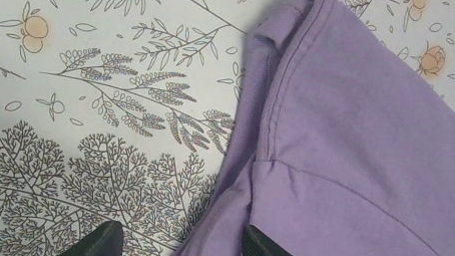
Is the t-shirt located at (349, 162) positioned to the left or right of the gripper in this frame?
right
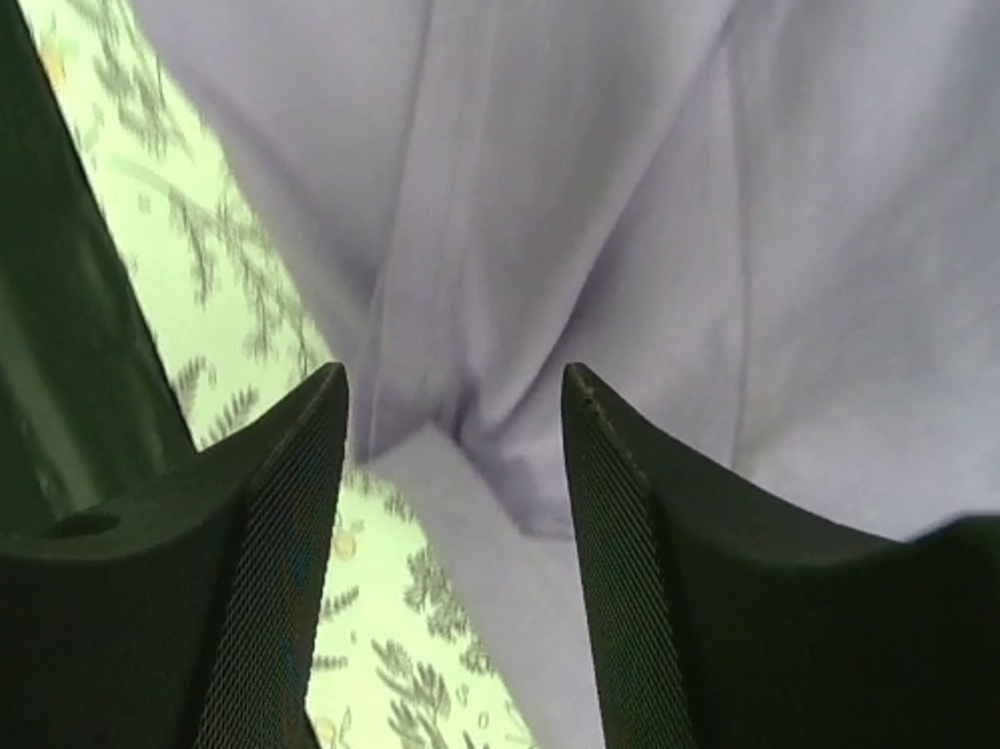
Is the lavender t-shirt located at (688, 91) positioned to the left or right of the gripper in this frame?
right
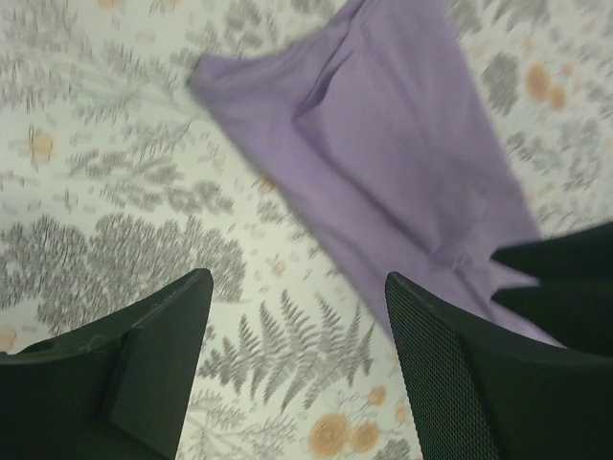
Is the lavender t-shirt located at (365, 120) positioned to the left or right of the gripper in this frame?
right
